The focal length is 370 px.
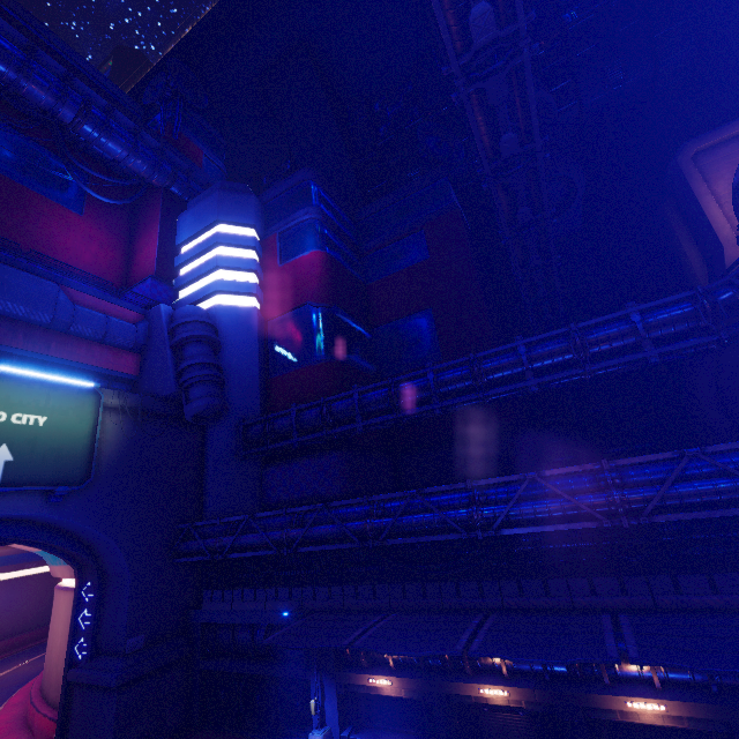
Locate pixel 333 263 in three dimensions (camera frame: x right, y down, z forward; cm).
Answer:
(-320, -928, 3247)

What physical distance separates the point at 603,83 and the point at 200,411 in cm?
5881

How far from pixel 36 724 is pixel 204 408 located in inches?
833

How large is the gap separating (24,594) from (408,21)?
89.5 meters

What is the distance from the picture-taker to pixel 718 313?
51.6 ft

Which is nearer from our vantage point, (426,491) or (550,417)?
(426,491)

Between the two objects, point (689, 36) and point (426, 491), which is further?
point (689, 36)

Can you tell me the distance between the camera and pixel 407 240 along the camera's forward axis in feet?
121

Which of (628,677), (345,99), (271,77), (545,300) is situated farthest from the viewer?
(345,99)

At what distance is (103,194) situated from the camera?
122 ft

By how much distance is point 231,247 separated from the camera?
33.9 meters

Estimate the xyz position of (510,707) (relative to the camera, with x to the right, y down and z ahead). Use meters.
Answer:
(5.50, 13.14, 14.38)

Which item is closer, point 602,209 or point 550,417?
point 550,417

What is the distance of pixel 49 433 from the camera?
1870cm

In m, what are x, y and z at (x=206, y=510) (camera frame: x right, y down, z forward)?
(-11.25, 9.74, 25.44)

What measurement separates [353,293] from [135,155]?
24.5m

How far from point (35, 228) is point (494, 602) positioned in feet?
139

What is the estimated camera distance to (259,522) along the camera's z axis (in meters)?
21.6

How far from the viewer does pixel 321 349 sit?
2880 cm

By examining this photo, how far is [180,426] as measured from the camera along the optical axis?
84.9 feet

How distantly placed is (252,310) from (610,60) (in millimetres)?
51866

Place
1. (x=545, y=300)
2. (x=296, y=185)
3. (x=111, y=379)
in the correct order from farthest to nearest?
(x=296, y=185) > (x=545, y=300) > (x=111, y=379)

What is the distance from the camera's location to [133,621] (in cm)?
2020
